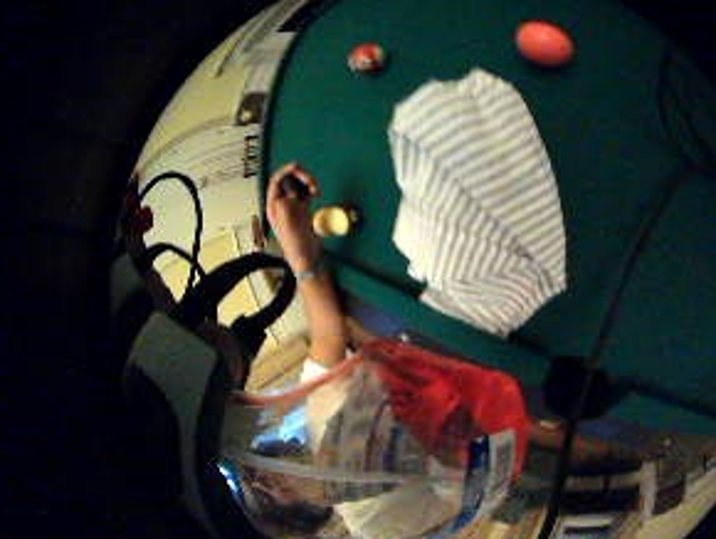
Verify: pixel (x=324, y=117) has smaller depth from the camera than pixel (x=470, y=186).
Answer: no
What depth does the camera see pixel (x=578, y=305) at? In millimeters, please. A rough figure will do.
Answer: about 122mm
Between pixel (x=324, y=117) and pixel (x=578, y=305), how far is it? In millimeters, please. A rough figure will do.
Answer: about 568mm
